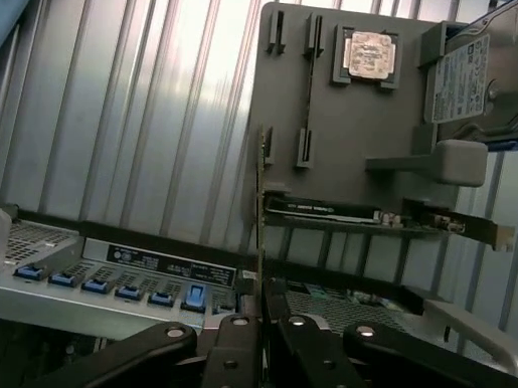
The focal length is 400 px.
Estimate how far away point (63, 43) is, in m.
0.383
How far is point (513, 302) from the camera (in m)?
0.406
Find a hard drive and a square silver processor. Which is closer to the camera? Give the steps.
Hard drive: pixel (495, 83), depth ≈ 28.3 cm
Square silver processor: pixel (369, 52), depth ≈ 37.5 cm
Compare the depths: 28.3 < 37.5
Closer: hard drive
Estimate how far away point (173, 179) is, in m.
0.386
